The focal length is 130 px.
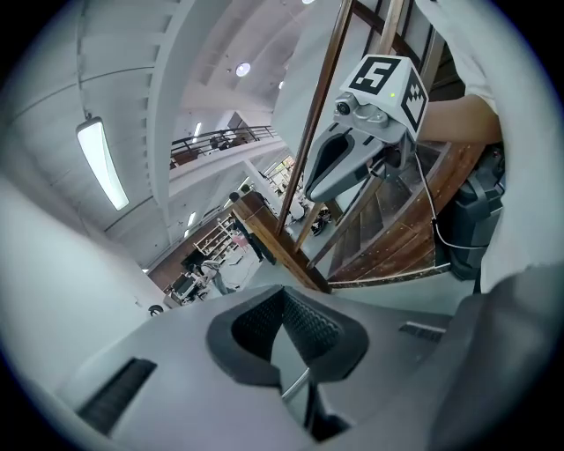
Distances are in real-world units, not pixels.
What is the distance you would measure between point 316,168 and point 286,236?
951mm

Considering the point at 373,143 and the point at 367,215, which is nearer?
the point at 373,143

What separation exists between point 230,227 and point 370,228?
6167 mm

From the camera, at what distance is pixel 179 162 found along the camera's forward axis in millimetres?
2569

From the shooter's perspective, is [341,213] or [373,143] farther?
[341,213]

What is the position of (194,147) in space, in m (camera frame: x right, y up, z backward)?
(-2.335, 2.009, -2.897)

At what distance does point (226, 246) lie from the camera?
6149 millimetres

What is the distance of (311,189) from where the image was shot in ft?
0.53

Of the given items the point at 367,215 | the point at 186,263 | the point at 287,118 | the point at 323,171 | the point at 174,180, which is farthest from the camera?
the point at 186,263

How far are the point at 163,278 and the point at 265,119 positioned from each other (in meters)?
8.56

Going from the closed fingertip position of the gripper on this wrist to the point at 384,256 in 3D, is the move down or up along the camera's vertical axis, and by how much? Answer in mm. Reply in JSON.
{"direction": "down", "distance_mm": 200}

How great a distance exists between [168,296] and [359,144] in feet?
9.58

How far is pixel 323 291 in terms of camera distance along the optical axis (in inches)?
48.18

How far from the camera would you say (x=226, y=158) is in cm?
316.5

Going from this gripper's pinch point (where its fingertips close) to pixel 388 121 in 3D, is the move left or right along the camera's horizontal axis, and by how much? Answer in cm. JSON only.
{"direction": "right", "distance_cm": 10.9}

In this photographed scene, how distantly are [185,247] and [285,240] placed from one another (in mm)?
6309

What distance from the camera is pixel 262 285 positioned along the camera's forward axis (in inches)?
91.66

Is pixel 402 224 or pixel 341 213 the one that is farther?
pixel 341 213

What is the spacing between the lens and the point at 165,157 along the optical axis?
1225 mm

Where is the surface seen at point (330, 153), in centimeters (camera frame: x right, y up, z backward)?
(6.6, 9.5, -16.5)

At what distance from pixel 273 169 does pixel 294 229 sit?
3114mm

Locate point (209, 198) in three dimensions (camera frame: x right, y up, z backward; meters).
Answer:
(-2.634, 0.871, -4.447)

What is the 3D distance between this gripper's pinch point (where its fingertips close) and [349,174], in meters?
0.13

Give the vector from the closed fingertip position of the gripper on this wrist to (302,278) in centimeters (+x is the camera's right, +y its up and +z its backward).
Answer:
(19.0, -48.0, -108.0)

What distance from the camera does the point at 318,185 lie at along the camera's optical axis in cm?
15.6

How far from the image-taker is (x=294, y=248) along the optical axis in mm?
1061

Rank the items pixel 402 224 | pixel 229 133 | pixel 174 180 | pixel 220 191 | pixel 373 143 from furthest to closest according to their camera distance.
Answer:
pixel 220 191 → pixel 229 133 → pixel 174 180 → pixel 402 224 → pixel 373 143
